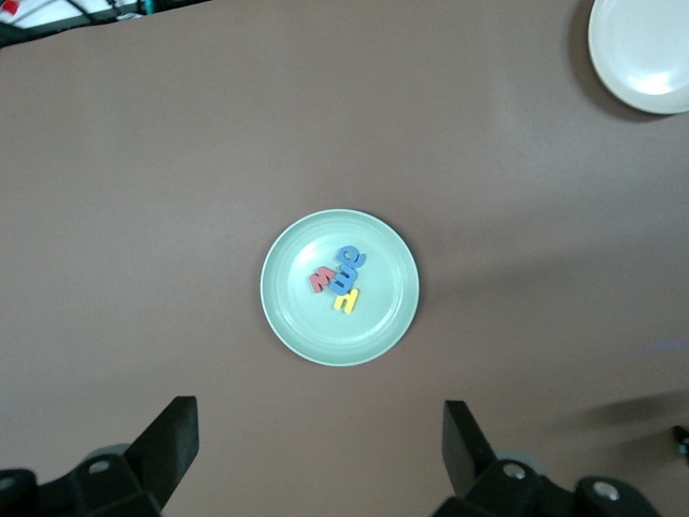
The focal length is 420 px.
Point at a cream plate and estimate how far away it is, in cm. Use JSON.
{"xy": [646, 54], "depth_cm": 51.7}
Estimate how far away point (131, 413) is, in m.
0.568
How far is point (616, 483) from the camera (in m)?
0.097
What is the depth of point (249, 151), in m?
0.540
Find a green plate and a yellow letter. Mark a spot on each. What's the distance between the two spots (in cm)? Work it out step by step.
Green plate: pixel (283, 317), depth: about 54.2 cm
Yellow letter: pixel (346, 298), depth: about 54.4 cm
Gap across the image: about 8.4 cm
Depth gap = 54.4 - 54.2 = 0.2 cm
Total distance = sqrt(gap across the image^2 + depth gap^2) = sqrt(8.4^2 + 0.2^2) = 8.4 cm
